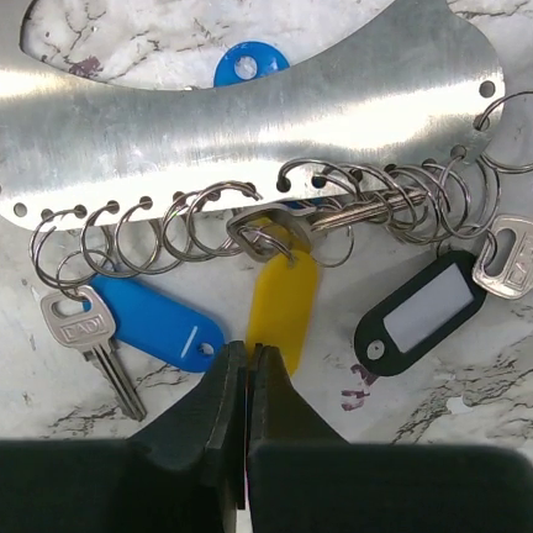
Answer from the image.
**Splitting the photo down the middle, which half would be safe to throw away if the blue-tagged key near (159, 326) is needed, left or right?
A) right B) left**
A

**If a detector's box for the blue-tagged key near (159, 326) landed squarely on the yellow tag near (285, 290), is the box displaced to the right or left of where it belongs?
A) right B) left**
A

